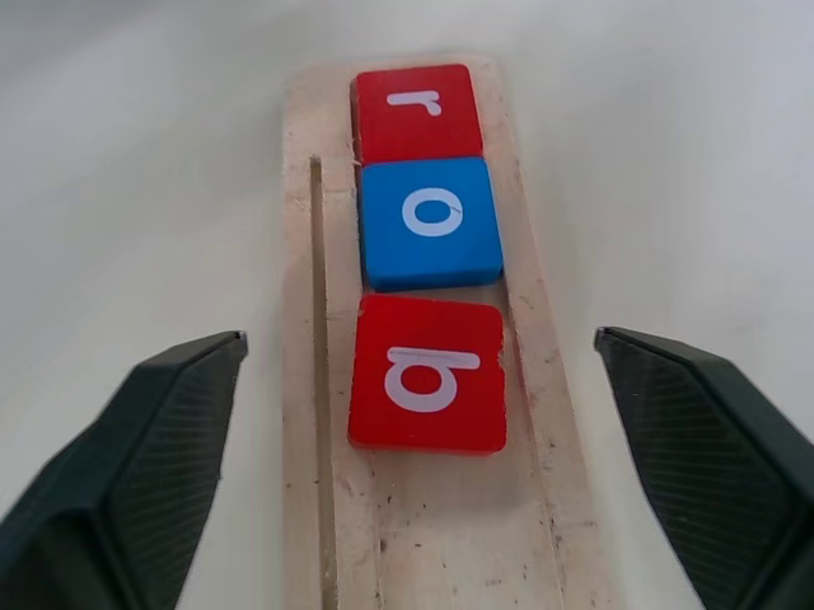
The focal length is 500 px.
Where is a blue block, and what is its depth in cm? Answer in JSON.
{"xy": [439, 197], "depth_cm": 12.9}
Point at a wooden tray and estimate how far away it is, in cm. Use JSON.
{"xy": [391, 530], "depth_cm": 10.7}
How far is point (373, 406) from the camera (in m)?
0.11
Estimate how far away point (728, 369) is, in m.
0.07
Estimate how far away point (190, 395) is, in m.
0.07
